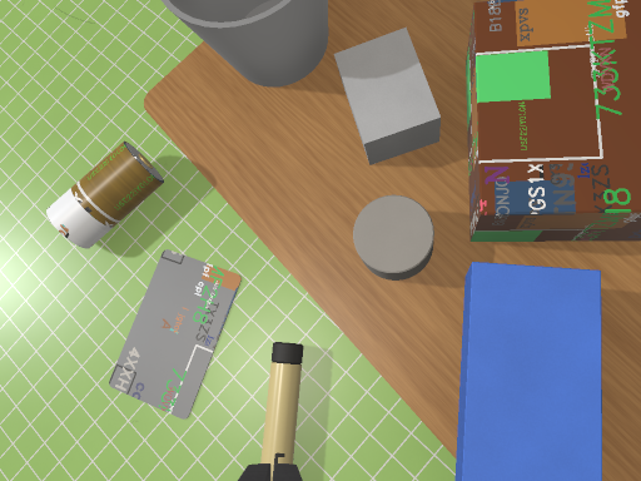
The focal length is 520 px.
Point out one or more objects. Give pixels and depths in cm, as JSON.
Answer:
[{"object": "block", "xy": [530, 375], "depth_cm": 21.8}, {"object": "battery", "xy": [104, 196], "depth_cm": 29.6}, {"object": "card", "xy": [175, 333], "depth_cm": 29.9}, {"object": "box", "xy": [555, 120], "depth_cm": 23.0}, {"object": "marker", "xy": [282, 403], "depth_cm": 26.3}, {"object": "cylinder", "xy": [394, 237], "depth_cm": 26.2}]

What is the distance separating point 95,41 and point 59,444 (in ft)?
0.87

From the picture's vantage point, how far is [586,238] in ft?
0.86

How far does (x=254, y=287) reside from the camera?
297mm

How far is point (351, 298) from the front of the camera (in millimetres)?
284

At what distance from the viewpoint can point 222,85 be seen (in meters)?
0.33

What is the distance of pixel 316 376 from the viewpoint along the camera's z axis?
27.9cm

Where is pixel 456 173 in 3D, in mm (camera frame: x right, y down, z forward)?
(76, -38, 289)

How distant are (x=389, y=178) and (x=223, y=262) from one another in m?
0.11

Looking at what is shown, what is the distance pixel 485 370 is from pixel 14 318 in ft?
0.93

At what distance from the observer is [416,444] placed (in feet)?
0.86

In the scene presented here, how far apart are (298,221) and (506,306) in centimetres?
12.7

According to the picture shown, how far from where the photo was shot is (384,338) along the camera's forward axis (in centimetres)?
27.6

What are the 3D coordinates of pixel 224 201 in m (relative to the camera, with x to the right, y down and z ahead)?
(-0.058, -0.024, 0.313)

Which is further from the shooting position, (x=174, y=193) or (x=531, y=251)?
(x=174, y=193)

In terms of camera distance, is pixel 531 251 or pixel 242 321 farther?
pixel 242 321

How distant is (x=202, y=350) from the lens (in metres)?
0.29

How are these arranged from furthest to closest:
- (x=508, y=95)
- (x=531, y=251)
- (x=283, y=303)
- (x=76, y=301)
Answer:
(x=76, y=301) → (x=283, y=303) → (x=531, y=251) → (x=508, y=95)
